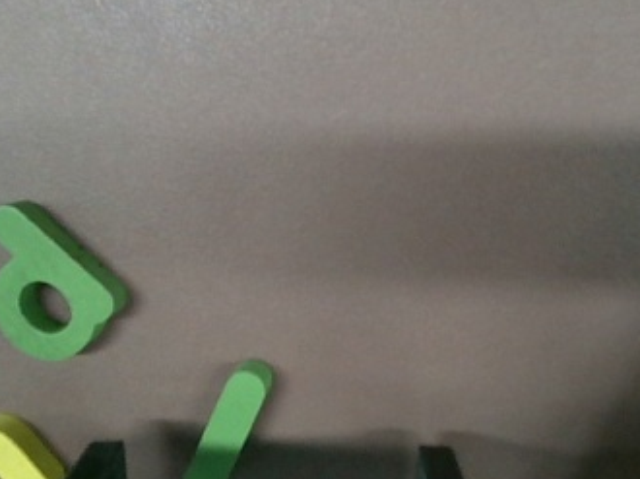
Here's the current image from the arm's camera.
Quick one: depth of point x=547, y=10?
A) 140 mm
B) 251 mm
A)
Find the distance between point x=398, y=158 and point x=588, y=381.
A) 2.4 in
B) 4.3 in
A)
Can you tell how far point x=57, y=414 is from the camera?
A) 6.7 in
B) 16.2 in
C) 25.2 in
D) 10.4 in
A)
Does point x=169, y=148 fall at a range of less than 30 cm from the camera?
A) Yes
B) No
A)
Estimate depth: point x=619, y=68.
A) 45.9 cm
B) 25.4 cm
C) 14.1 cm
C)
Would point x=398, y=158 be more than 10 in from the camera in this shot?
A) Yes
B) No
B)
